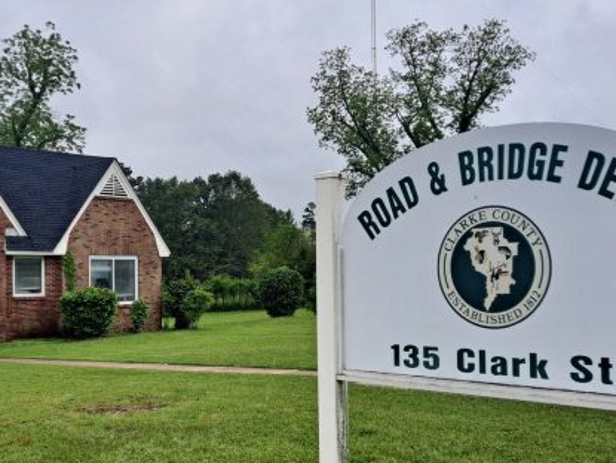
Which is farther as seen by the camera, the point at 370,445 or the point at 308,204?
the point at 308,204

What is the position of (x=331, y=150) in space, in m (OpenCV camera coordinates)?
(1.13, -4.12, 34.20)

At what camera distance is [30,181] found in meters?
23.8

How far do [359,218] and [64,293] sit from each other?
19645 mm

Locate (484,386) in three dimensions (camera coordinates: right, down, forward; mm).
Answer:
(1004, 897, 3847)

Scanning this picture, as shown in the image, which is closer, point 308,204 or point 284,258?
point 284,258

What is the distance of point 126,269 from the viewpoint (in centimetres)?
2421

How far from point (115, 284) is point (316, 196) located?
20.7m

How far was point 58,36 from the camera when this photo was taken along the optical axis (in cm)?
3657

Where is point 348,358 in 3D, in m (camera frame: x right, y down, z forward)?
(0.27, 0.87, 4.47)

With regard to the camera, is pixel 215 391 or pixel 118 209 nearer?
pixel 215 391

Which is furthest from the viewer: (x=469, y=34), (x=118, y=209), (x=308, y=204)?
(x=308, y=204)

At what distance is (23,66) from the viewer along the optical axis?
3642 cm

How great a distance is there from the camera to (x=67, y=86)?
3733 centimetres

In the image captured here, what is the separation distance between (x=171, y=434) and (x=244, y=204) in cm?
6086

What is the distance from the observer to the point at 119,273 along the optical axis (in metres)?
24.0

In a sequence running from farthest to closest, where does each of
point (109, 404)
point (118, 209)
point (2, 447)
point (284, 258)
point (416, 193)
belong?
point (284, 258) → point (118, 209) → point (109, 404) → point (2, 447) → point (416, 193)

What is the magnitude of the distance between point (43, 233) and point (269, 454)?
18.4m

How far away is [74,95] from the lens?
38.0 m

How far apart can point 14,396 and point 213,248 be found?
1863 inches

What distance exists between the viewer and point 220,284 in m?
39.8

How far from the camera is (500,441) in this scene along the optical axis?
22.5 feet

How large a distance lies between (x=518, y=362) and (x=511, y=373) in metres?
0.07
